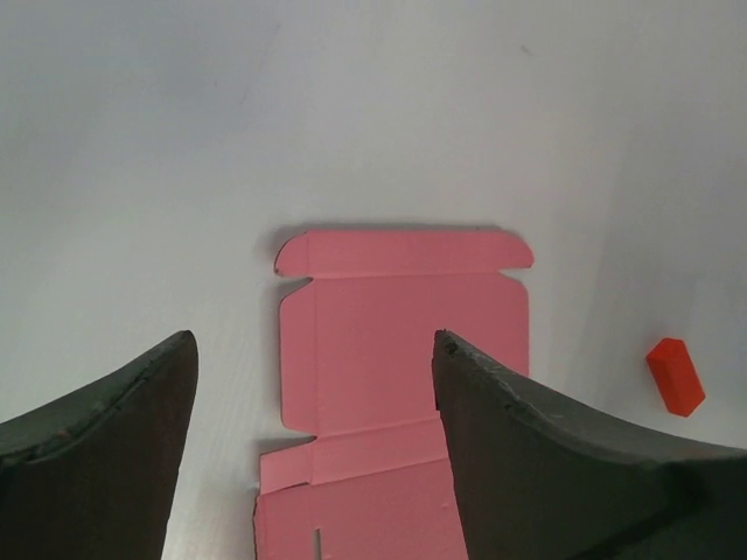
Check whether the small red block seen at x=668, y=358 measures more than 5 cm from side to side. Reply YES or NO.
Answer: NO
